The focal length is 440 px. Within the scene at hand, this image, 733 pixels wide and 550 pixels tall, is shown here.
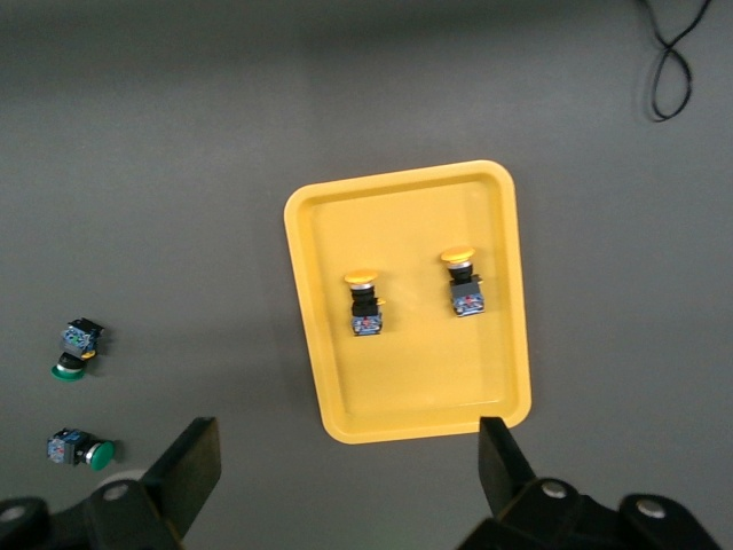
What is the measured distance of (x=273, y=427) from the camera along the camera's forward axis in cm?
61.7

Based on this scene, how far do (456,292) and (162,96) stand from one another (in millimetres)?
425

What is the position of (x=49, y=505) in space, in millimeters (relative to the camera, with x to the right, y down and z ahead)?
(-489, 350, 671)

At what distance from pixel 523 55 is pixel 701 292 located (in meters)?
0.357

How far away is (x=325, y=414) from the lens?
0.573 metres

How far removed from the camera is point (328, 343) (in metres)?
0.571

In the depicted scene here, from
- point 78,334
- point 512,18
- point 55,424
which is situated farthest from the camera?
point 55,424

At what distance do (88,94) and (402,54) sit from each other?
0.383 meters

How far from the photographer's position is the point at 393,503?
63.0 cm

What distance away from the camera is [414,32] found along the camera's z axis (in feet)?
1.630

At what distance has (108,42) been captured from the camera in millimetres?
522

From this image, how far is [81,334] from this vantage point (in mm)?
576

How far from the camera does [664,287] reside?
53.7cm

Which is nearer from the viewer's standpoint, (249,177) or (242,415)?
(249,177)

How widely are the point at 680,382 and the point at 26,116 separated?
35.09 inches

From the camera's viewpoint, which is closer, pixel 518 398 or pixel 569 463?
pixel 518 398

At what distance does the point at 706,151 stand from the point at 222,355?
642mm

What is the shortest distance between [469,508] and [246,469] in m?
0.322

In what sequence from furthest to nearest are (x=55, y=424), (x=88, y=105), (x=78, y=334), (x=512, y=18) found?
(x=55, y=424), (x=78, y=334), (x=88, y=105), (x=512, y=18)

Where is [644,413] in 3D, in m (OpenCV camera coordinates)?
(0.359, 0.178, 0.574)

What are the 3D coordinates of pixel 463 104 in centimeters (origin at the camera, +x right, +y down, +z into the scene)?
(10.8, -19.8, 50.9)

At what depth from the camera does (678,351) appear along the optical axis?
0.553 m

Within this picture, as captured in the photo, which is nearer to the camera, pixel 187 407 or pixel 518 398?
pixel 518 398
